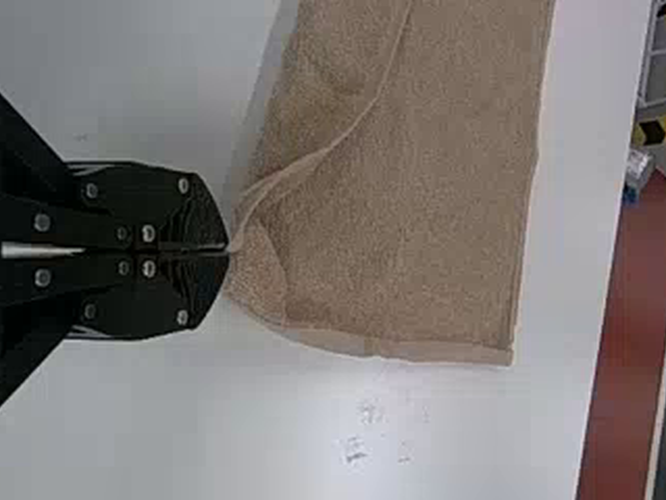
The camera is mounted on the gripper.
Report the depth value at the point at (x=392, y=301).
It's 13.1 inches away.
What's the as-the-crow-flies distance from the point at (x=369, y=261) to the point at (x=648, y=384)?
About 104.9 inches.
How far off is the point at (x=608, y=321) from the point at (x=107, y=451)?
Roughly 90.2 inches.
